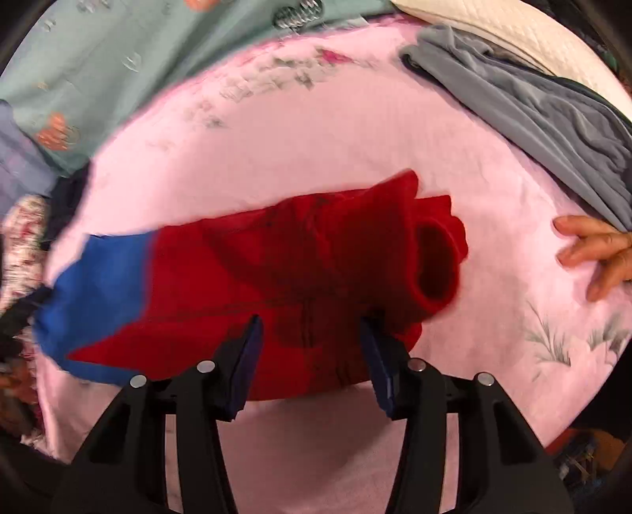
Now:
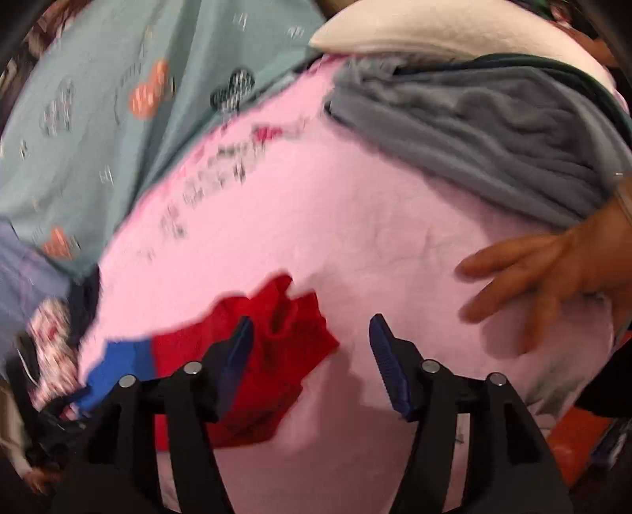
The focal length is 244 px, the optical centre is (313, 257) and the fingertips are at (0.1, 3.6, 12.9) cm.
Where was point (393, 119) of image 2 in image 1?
[486, 88]
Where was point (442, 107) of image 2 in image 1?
[529, 98]
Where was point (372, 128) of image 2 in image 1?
[463, 87]
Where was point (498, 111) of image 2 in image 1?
[577, 124]
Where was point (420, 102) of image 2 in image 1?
[509, 85]
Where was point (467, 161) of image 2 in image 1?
[550, 147]
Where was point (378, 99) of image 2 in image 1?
[469, 67]
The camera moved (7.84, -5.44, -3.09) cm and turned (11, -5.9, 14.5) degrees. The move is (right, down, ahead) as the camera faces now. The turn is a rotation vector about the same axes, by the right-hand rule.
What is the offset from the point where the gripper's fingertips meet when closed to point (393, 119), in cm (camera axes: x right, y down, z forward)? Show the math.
Same point in image 1: (486, 88)
Lens distortion: too large to triangulate
Estimated depth: about 22.4 cm
Right of the camera: about 8.7 cm
Down from the camera: about -15.0 cm
Offset = (right, down, depth) - fingertips = (8.7, -15.0, 22.4) - (0.1, 3.6, 12.9) = (8.6, -18.6, 9.5) cm
Would closing now pinch that exact spot? no
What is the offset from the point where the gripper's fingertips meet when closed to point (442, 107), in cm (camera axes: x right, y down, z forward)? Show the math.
Same point in image 1: (529, 98)
Lens distortion: too large to triangulate
Estimated depth: about 18.7 cm
Right of the camera: about 13.1 cm
Down from the camera: about -15.3 cm
Offset = (right, down, depth) - fingertips = (13.1, -15.3, 18.7) - (0.1, 3.6, 12.9) = (13.0, -18.9, 5.8) cm
Would closing now pinch that exact spot? no
